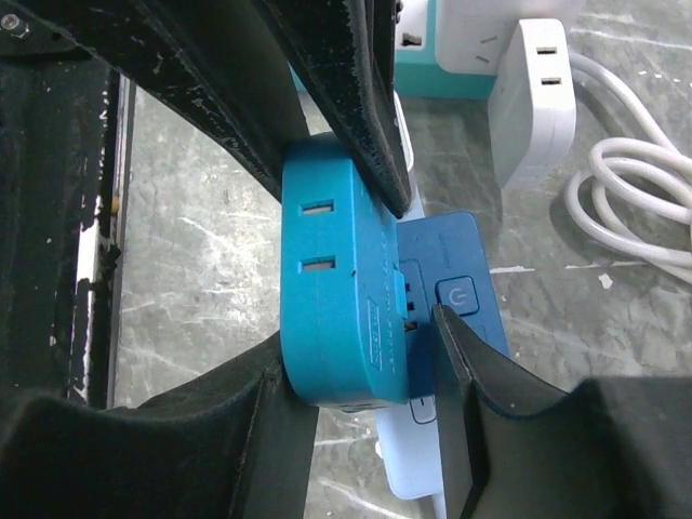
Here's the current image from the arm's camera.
which of the point at 646,236 and the point at 503,31 does the camera see from farther away The point at 646,236
checking depth order, the point at 427,114 or the point at 217,133 nearer the camera? The point at 217,133
How far is the point at 294,291 from where the picture was taken? A rough figure will do. Approx. 95 millimeters
Determine the distance from the point at 503,31 to the point at 217,133. A rough figure will do. Approx. 149 millimeters
Estimate depth: the point at 150,381. A rough figure will do. Approx. 250 millimeters
What's the camera depth reading for the point at 662,170? A rough figure will do. Approx. 220 millimeters
